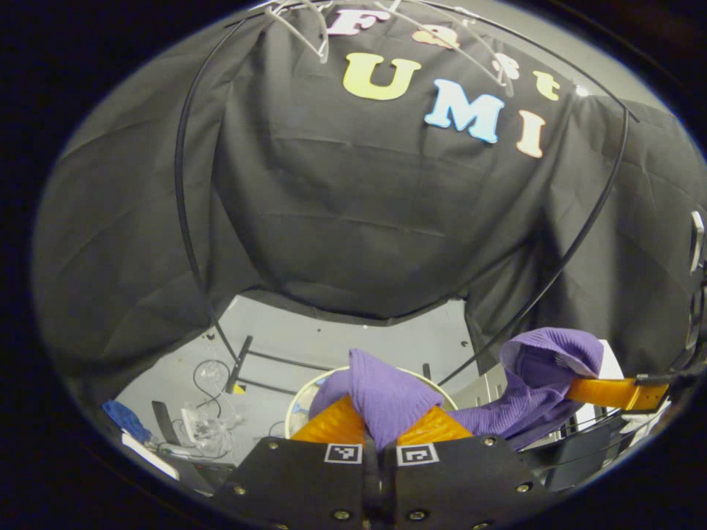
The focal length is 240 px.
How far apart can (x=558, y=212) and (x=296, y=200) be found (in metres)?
1.227

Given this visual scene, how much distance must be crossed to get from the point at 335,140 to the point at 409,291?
840 mm

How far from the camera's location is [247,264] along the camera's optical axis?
103.5 centimetres

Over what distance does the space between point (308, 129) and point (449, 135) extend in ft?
1.902

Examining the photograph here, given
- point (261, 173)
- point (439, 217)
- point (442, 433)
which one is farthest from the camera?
point (439, 217)

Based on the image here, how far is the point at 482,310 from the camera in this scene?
47.25 inches

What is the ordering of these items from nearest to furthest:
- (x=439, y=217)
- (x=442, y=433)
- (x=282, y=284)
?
(x=442, y=433)
(x=439, y=217)
(x=282, y=284)

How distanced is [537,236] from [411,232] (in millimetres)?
717

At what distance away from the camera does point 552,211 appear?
2.670ft

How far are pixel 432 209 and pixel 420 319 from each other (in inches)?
24.68

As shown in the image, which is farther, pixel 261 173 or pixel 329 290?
pixel 329 290

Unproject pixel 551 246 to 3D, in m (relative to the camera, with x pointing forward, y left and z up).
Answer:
(0.817, -0.937, 0.108)

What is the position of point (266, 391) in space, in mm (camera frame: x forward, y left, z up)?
(682, 325, -508)

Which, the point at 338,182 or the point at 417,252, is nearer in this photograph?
the point at 338,182

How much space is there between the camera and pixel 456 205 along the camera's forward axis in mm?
940

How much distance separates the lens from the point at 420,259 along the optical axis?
1037 mm

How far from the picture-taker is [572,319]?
0.614m

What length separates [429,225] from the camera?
0.976 m

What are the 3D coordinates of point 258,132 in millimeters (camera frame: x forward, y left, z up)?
(749, 397, 601)

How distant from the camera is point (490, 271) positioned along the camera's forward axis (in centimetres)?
120.7

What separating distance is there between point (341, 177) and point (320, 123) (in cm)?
28.0

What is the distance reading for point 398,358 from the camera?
3.001ft

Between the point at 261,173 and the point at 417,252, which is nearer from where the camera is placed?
the point at 261,173
